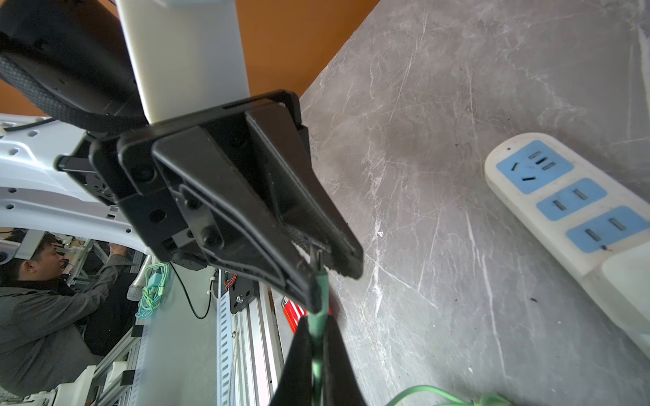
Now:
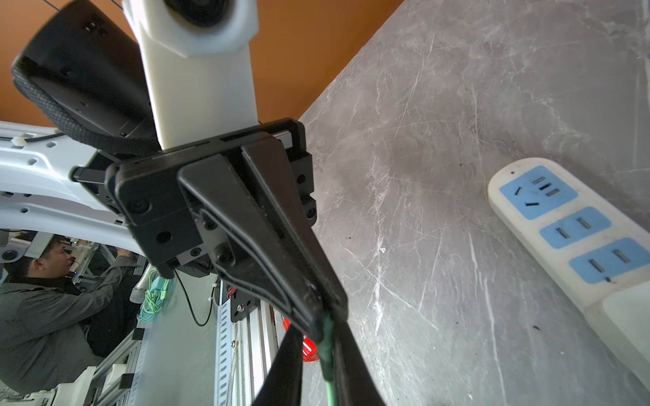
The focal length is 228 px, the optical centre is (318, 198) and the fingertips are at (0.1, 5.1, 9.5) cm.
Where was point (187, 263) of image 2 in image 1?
[184, 247]
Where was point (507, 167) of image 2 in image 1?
[503, 143]
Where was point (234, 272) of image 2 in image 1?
[223, 254]
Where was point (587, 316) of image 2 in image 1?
[584, 284]
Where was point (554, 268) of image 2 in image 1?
[551, 240]
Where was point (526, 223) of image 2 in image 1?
[523, 198]
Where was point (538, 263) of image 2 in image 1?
[534, 237]
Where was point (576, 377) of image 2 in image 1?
[573, 345]
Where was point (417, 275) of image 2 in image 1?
[415, 256]
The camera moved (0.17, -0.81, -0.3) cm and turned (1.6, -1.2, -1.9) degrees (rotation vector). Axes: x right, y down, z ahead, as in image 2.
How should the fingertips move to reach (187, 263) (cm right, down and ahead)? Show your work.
Match in image 1: (184, 247)
Lens distortion: small
Corrected for the turn = (184, 247) rotated by (-1.6, 1.2, 1.9) degrees = (188, 249)
Disparity in y = 249 − 263 = -14 px
Pixels from centre = 249 − 198 = 51 px
Depth = (focal length × move down − pixels from centre × move ahead) ÷ disparity = (228 × (-0.81) − 51 × (-0.3)) ÷ (-14) = (-184.68 − (-15.3)) ÷ (-14) = -169.38 ÷ (-14) = 12.1 cm
Right of the camera ≈ -7.0 cm
Down from the camera ≈ 3.2 cm
From the fingertips = (right, down, depth) − fingertips = (-7.0, 3.2, 12.1) − (0.1, 5.1, 9.5) = (-7.1, -1.9, 2.6) cm
Would the fingertips close on that exact spot? no
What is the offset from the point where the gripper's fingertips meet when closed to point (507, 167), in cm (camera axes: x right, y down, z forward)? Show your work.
Match in image 1: (503, 143)
Lens distortion: small, but non-square pixels can throw off triangulation
Estimated depth ≈ 19.9 cm
Right of the camera ≈ 16.6 cm
Down from the camera ≈ -2.5 cm
From the fingertips = (right, down, depth) − fingertips = (16.6, -2.5, 19.9) − (0.1, 5.1, 9.5) = (16.5, -7.6, 10.4) cm
Would the fingertips close on that exact spot? no
